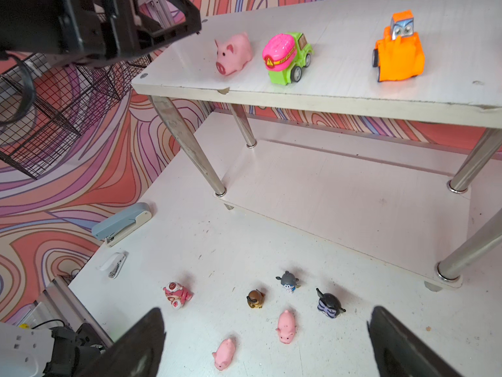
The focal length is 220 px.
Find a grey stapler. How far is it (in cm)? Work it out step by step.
Pixel: (120, 223)
Edge pixels: (116, 213), (128, 234)
Apparent span = sqrt((128 - 116)^2 + (234 - 213)^2) = 24 px
True span ≈ 6.6 cm
Depth = focal length * true span / apparent span = 220 * 6.6 / 24 = 60.5 cm
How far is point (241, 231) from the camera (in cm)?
55.4
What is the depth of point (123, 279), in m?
0.566
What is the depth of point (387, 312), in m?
0.087
